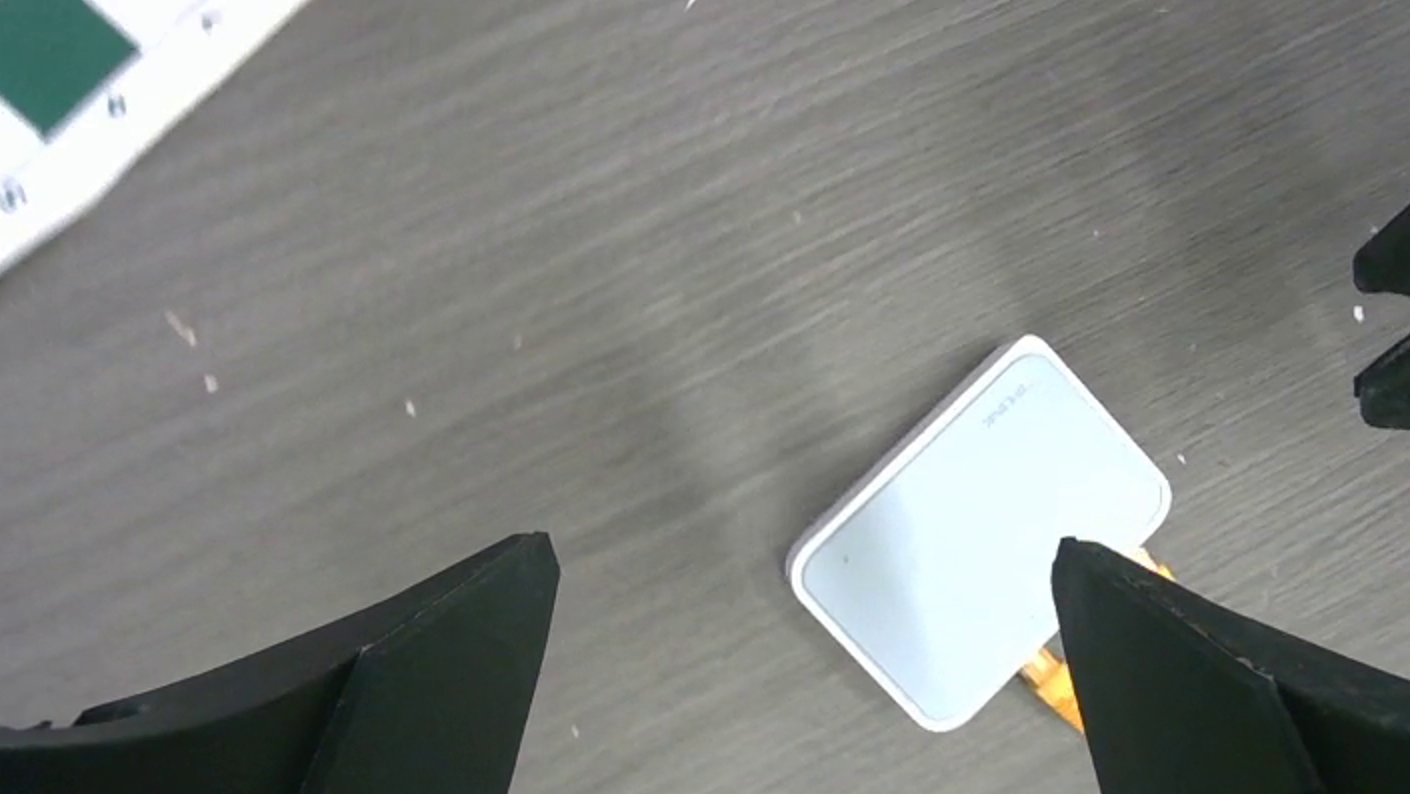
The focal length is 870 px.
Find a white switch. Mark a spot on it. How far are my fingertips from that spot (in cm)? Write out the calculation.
Where the fingertips would meet: at (799, 556), depth ≈ 14.9 cm
White switch: at (981, 531), depth ≈ 25.0 cm
Forward = object depth − fingertip depth = 25.0 − 14.9 = 10.1 cm
Right of the fingertips ≈ 5.0 cm
Down from the fingertips ≈ 0.5 cm
Straight-line distance = √(forward² + right² + down²) = √(10.1² + 5.0² + 0.5²) = 11.3 cm
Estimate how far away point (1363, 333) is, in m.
0.290
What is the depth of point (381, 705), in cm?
9.1
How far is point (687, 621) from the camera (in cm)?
26.2
